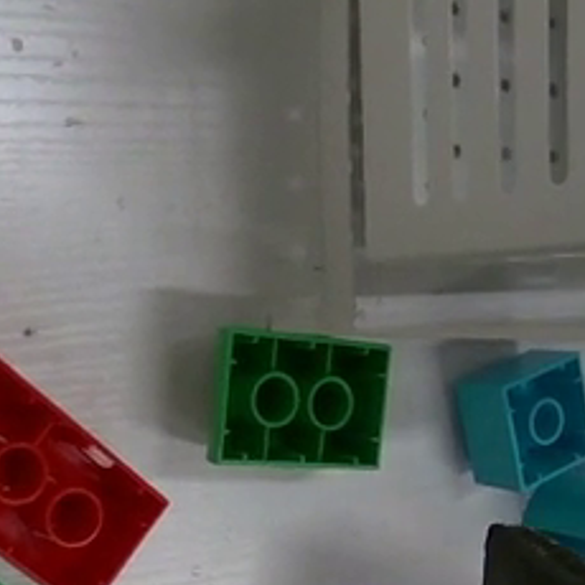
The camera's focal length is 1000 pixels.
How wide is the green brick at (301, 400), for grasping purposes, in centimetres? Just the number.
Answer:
3.1
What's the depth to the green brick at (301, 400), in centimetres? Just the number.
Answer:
24.1
